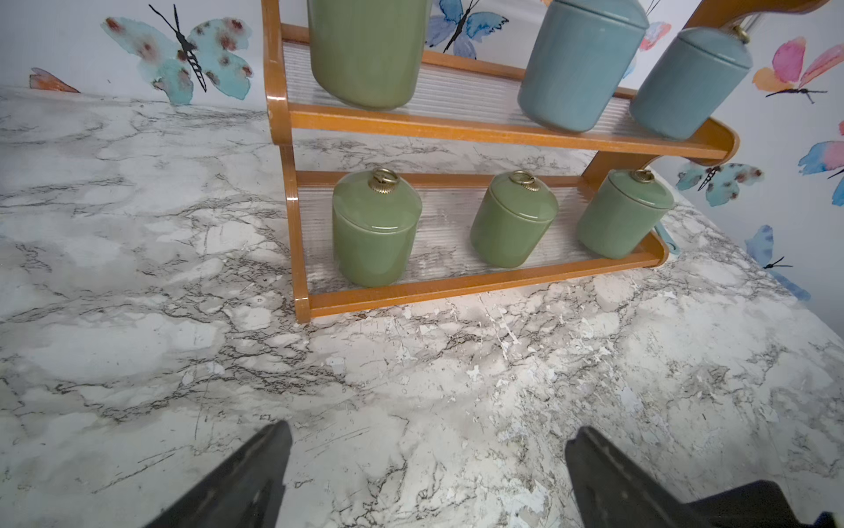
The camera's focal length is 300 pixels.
Query: is the green canister at (517, 211) more right than the gripper fingers
Answer yes or no.
Result: yes
Query: You're trying to reach the blue canister at (590, 37). Move left or right? Tell me briefly.
Result: Hmm, right.
Query: Need depth of the green canister at (517, 211) from the camera. Tell me briefly.
Result: It's 11.2 inches away.
